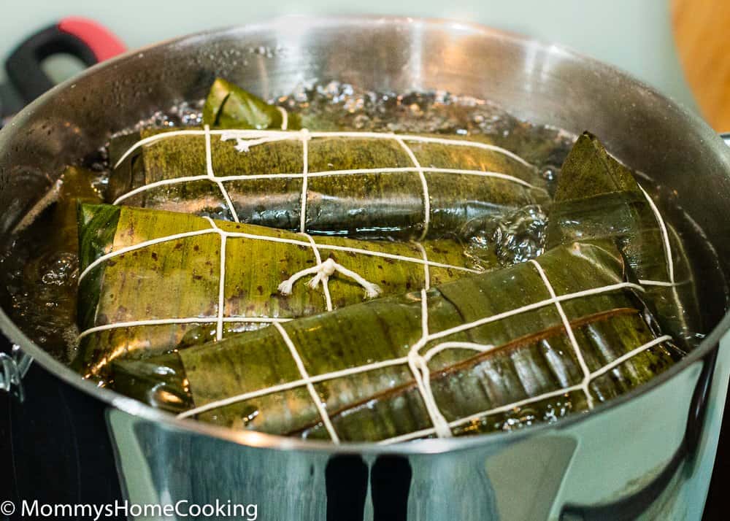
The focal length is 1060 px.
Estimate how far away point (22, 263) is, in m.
0.41
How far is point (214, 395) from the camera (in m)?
0.32
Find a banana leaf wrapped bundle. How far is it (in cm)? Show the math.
Position in the image: (428, 359)
Opposite edges: (121, 390), (655, 324)
Size in pixels = √((655 − 121)² + (390 − 324)²) = 538 px
Actual size ≈ 17.0 cm
Distance = focal length × actual size / size in pixels = 1060 × 17.0 / 538 = 33.5 cm
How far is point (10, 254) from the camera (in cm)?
40.5
